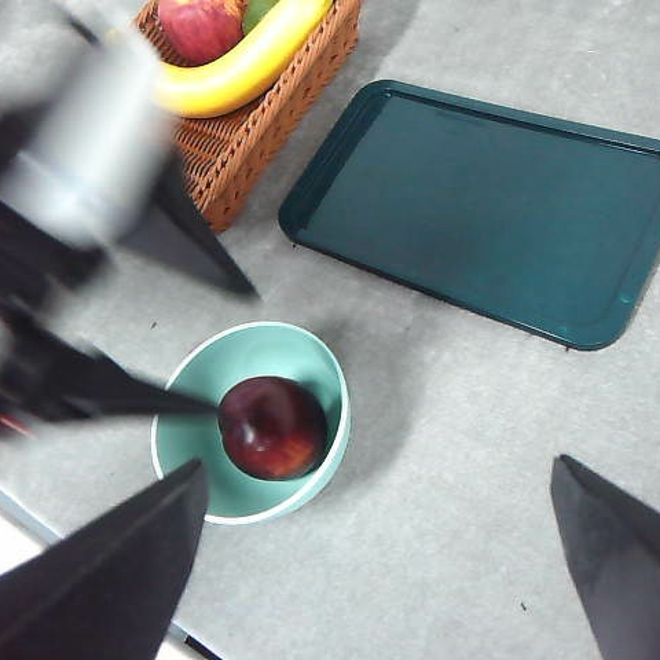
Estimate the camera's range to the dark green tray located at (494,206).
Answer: 0.439 m
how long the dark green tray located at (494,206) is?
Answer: 0.270 m
